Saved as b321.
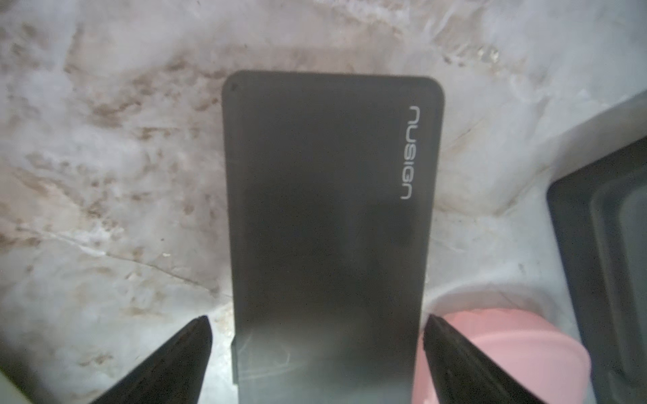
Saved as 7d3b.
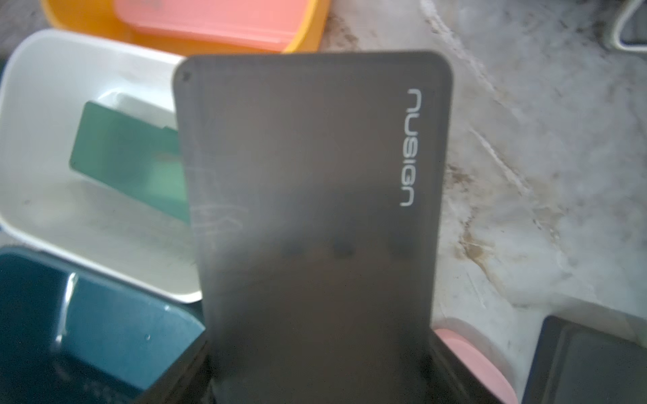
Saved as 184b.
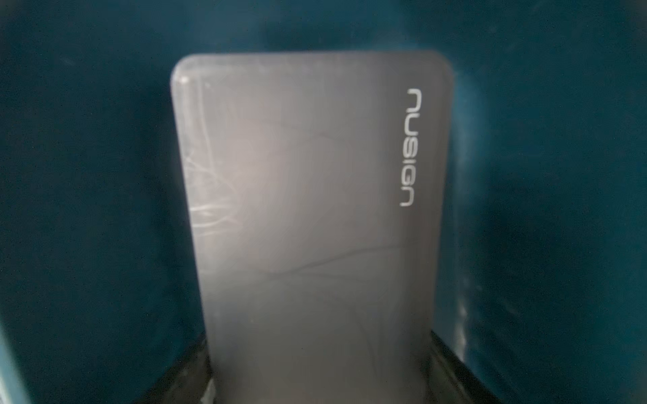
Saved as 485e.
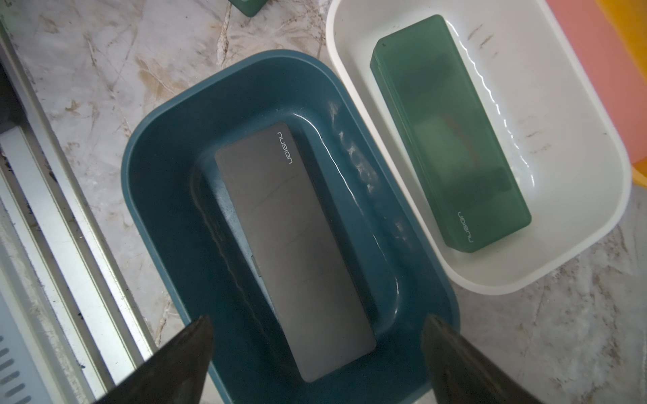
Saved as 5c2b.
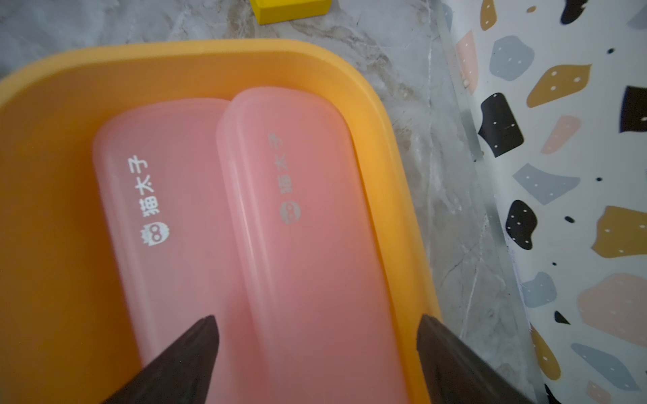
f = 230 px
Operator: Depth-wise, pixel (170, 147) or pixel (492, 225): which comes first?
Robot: Checking pixel (170, 147) against pixel (492, 225), the one with less depth is pixel (170, 147).
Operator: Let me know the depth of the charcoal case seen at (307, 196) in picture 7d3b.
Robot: The depth at the charcoal case seen at (307, 196) in picture 7d3b is 2.4 in.
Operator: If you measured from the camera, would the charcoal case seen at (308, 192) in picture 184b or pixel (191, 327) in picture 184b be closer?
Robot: Between the charcoal case seen at (308, 192) in picture 184b and pixel (191, 327) in picture 184b, the one that comes first in depth is the charcoal case seen at (308, 192) in picture 184b.
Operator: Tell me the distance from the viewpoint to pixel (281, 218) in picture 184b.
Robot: Pixel (281, 218) in picture 184b is at a depth of 2.4 in.
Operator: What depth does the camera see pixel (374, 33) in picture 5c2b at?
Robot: The photo places pixel (374, 33) in picture 5c2b at a depth of 7.8 in.
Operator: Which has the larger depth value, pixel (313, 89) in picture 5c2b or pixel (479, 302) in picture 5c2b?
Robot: From the camera's viewpoint, the farther of pixel (313, 89) in picture 5c2b and pixel (479, 302) in picture 5c2b is pixel (479, 302) in picture 5c2b.
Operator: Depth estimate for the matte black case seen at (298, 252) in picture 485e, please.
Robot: The distance between the lens and the matte black case seen at (298, 252) in picture 485e is 7.6 in.
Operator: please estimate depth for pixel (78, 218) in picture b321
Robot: From the lens, pixel (78, 218) in picture b321 is about 3.8 in away.
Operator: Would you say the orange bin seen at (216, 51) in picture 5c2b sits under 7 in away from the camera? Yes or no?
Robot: yes
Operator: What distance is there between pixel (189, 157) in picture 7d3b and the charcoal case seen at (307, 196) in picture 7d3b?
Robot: The segment joining pixel (189, 157) in picture 7d3b and the charcoal case seen at (307, 196) in picture 7d3b has a length of 1.3 in.
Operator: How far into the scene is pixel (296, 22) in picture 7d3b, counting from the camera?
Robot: The z-distance from the camera to pixel (296, 22) in picture 7d3b is 7.9 in.
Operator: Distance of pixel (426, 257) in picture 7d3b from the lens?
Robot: From where the picture was taken, pixel (426, 257) in picture 7d3b is about 2.6 in away.
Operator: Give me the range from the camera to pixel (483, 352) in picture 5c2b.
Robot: Along the camera's viewing axis, pixel (483, 352) in picture 5c2b is 8.1 in out.
